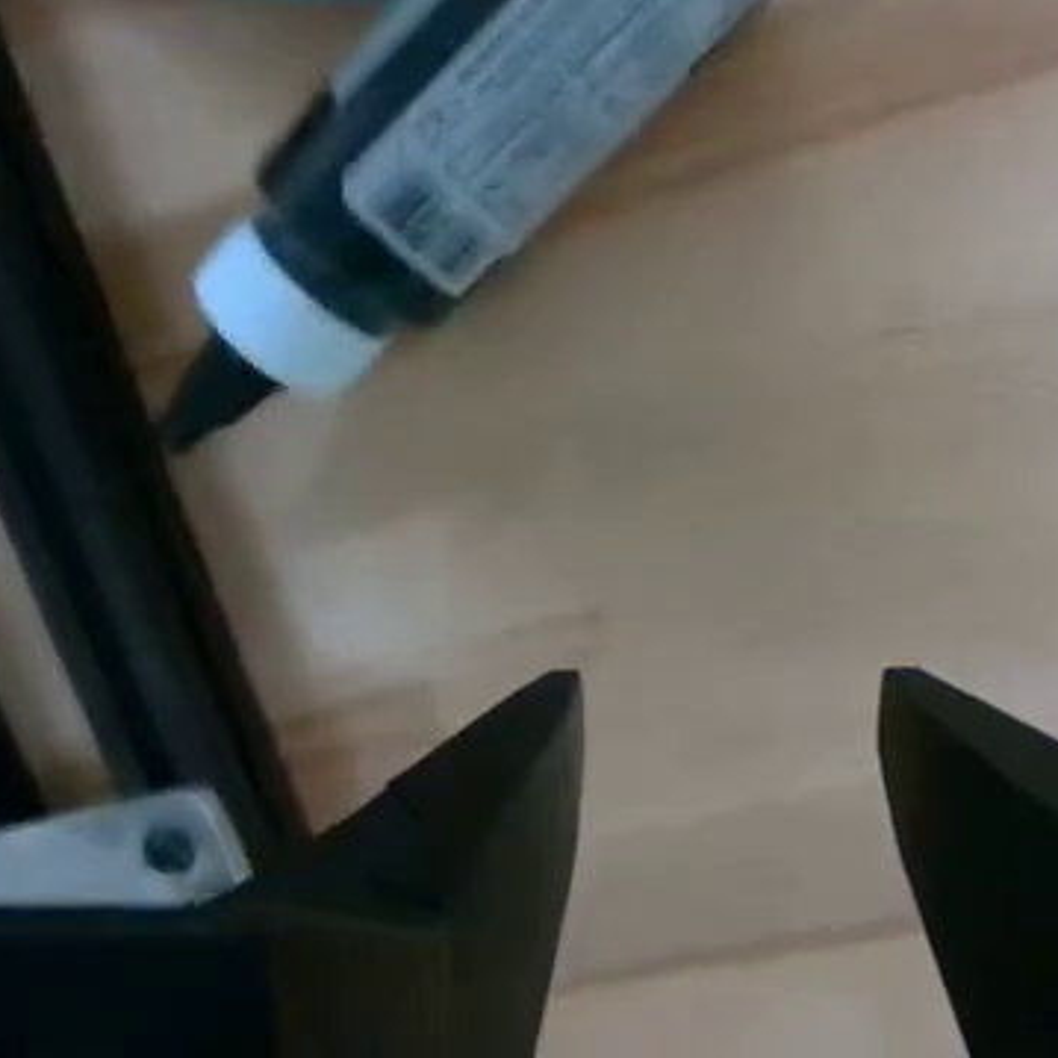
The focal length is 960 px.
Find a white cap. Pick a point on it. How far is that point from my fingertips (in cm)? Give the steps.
Where the fingertips would meet: pixel (738, 702), depth ~ 11.0 cm
White cap: pixel (305, 349), depth ~ 13.5 cm
Ahead = object depth - fingertip depth = 13.5 - 11.0 = 2.5 cm
Right of the fingertips ~ -5.9 cm
Down from the fingertips ~ -4.5 cm
Straight-line distance = sqrt(ahead**2 + right**2 + down**2) = sqrt(2.5**2 + (-5.9)**2 + (-4.5)**2) = 7.8 cm
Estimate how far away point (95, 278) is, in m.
0.16
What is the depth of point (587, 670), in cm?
17.4
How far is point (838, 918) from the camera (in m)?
0.18
